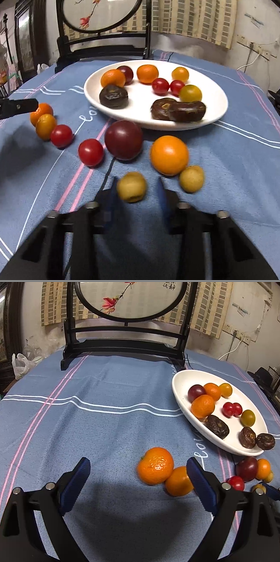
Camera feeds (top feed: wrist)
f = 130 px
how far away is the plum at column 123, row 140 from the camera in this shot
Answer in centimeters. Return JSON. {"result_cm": 12.3}
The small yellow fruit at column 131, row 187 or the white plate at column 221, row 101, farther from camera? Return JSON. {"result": "white plate"}
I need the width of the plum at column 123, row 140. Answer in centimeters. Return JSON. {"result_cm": 3.9}
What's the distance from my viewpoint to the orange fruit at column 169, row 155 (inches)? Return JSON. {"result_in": 4.5}
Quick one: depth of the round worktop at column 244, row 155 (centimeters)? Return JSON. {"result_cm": 14.6}
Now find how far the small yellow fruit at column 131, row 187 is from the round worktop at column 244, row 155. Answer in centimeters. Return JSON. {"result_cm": 16.7}
